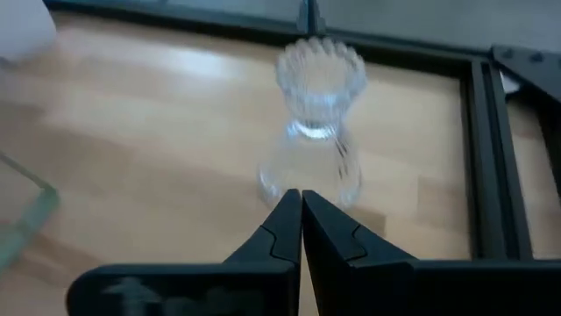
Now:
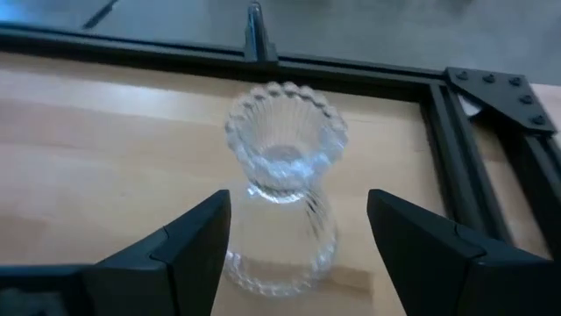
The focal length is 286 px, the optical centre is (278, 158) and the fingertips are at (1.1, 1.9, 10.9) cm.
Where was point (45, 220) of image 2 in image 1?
[132, 148]
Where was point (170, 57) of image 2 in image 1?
[231, 27]
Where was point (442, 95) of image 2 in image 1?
[482, 71]
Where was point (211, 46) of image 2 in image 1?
[268, 18]
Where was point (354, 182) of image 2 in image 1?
[385, 145]
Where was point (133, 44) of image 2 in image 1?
[199, 13]
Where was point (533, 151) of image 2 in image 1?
out of view
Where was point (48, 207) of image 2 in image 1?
[132, 138]
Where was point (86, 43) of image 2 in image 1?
[157, 11]
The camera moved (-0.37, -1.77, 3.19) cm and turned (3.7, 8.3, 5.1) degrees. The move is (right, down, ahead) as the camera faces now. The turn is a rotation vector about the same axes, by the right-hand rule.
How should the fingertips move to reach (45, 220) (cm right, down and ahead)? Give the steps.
Match in image 1: (132, 148)
Lens distortion: small
Corrected for the turn = (132, 148) rotated by (-3.7, -8.3, -5.1) degrees = (75, 183)
Shift in y = 183 - 220 = -37 px
Pixels from centre = 183 - 158 = 25 px
Depth = (focal length * move down - pixels from centre * move ahead) / shift = (286 * (-1.77) - 25 * 3.19) / (-37) = (-506.22 - 79.75) / (-37) = -585.97 / (-37) = 15.8 cm
Right of the camera ≈ -13.1 cm
Down from the camera ≈ 3.5 cm
Offset = (right, down, depth) - fingertips = (-13.1, 3.5, 15.8) - (1.1, 1.9, 10.9) = (-14.2, 1.6, 4.9) cm
Between the fingers? no
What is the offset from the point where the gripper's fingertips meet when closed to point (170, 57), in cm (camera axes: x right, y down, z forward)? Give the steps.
Match in image 1: (231, 27)
Lens distortion: small
Corrected for the turn = (231, 27) rotated by (-3.7, -8.3, -5.1) degrees = (178, 51)
Shift in x = 178 - 170 = 8 px, too small to triangulate
Depth by eye ≈ 23.6 cm
Right of the camera = (x - centre x) * depth / focal length = (170 - 278) * 23.6 / 286 = -8.9 cm
Down from the camera = (y - centre y) * depth / focal length = (57 - 158) * 23.6 / 286 = -8.3 cm
Offset = (right, down, depth) - fingertips = (-8.9, -8.3, 23.6) - (1.1, 1.9, 10.9) = (-10.0, -10.2, 12.7) cm
Between the fingers? no
